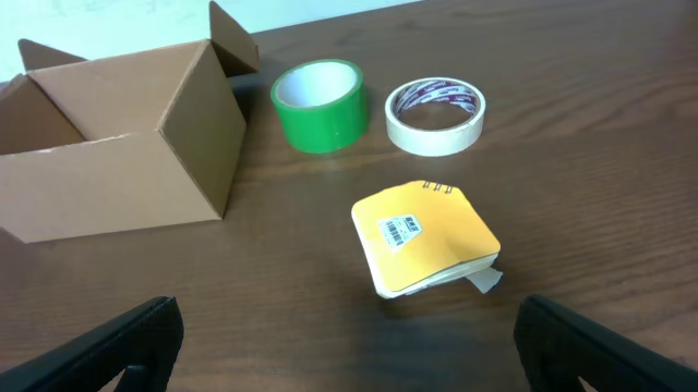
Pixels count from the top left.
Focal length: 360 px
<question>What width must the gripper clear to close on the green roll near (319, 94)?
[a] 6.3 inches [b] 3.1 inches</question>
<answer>[b] 3.1 inches</answer>
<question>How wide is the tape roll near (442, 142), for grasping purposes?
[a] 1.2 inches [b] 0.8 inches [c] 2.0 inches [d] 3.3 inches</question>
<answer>[d] 3.3 inches</answer>
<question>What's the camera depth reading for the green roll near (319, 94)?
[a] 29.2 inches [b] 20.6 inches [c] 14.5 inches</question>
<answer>[c] 14.5 inches</answer>
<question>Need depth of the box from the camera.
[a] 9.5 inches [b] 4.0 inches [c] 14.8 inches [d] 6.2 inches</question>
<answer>[c] 14.8 inches</answer>
